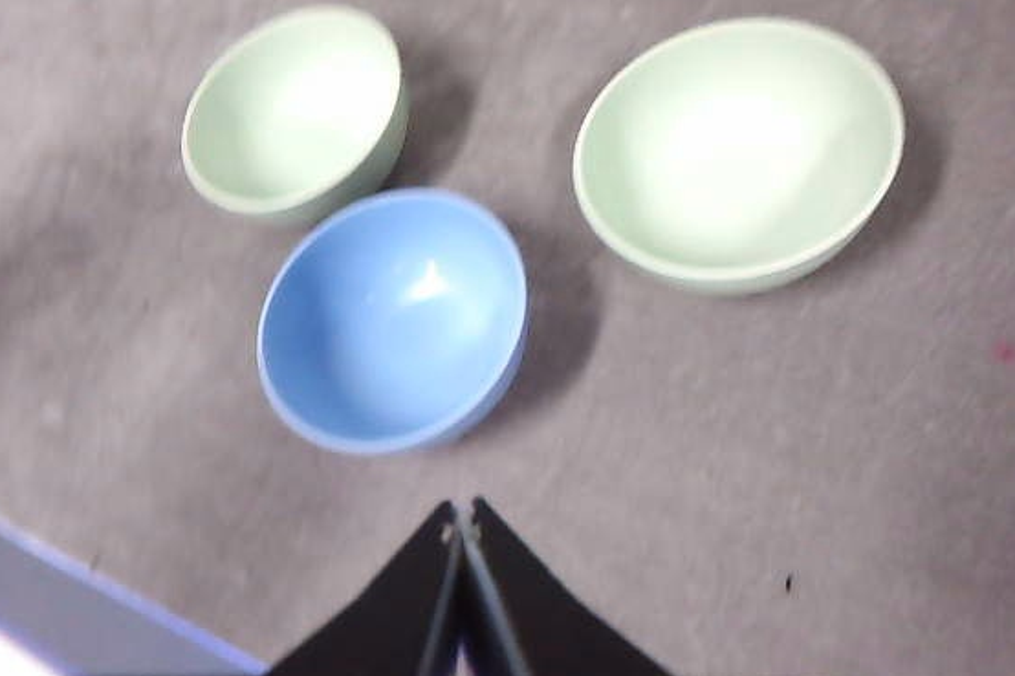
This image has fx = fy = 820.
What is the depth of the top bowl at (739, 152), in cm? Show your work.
Real size ≈ 13.6 cm
Opposite edges: (655, 273), (819, 28)
Apparent size = √((819 − 655)² + (273 − 28)²) = 295 px
Depth = focal length × real size / apparent size = 820 × 13.6 / 295 = 37.8 cm
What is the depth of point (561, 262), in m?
0.437
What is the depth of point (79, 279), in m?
0.544
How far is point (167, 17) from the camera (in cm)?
62.4
